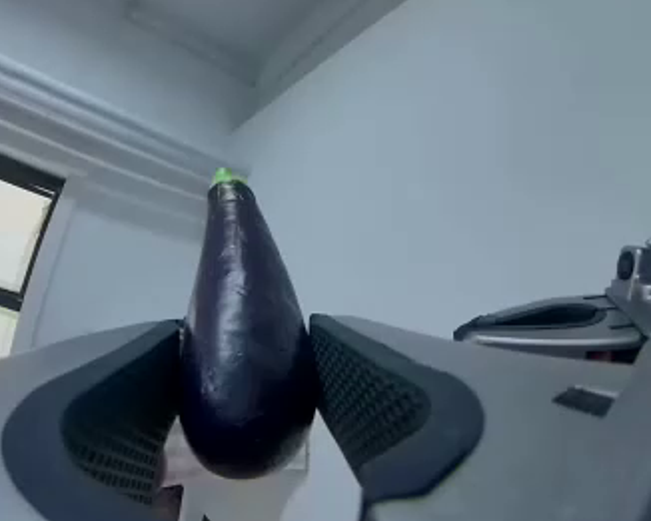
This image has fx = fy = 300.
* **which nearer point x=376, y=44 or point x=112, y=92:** Point x=376, y=44
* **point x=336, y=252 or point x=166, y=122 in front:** Point x=336, y=252
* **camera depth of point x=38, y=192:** 4.9 feet
